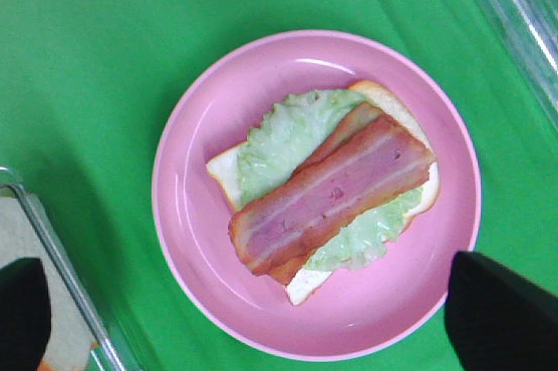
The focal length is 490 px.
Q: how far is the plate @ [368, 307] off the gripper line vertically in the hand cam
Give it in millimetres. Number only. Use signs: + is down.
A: 139
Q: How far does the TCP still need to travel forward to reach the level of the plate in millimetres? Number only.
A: 175
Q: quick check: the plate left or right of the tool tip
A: right
